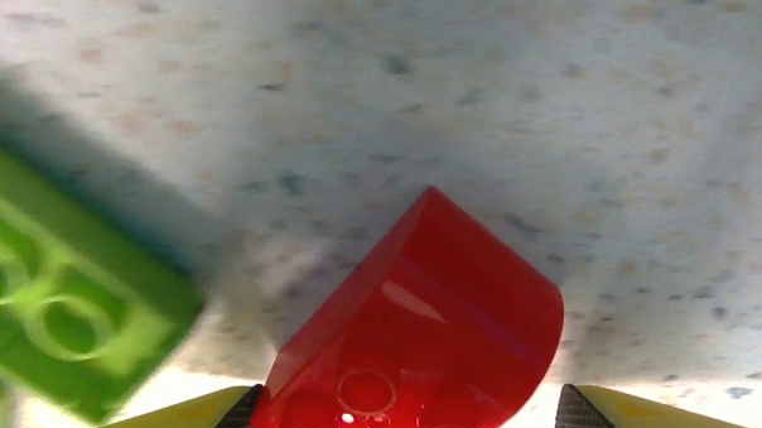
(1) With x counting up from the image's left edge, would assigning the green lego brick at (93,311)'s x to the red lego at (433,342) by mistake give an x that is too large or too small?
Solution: Too small.
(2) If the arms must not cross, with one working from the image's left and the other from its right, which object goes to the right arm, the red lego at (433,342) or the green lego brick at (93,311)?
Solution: The red lego.
